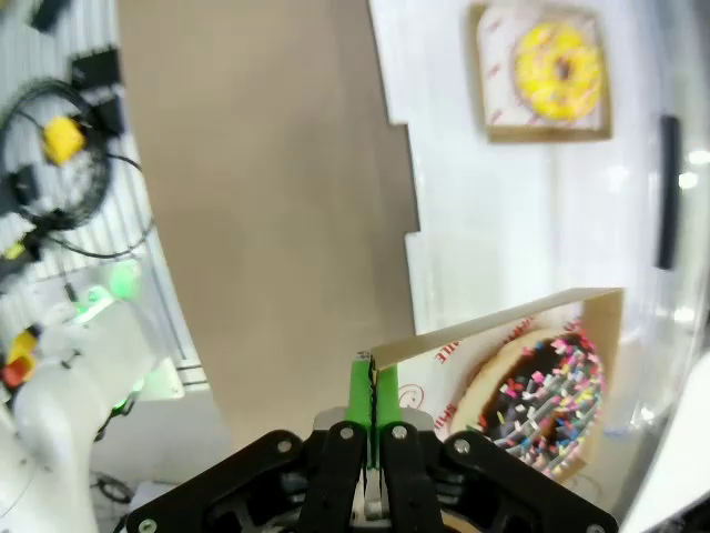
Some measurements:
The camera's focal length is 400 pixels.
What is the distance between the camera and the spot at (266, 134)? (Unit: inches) About 13.5 in from the camera.
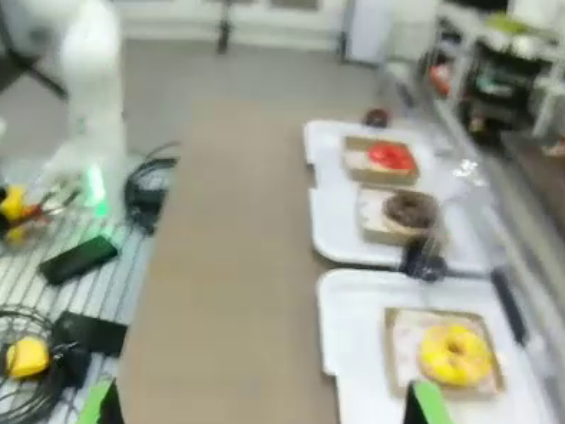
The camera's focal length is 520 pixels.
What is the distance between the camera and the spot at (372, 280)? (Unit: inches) About 28.0 in from the camera.
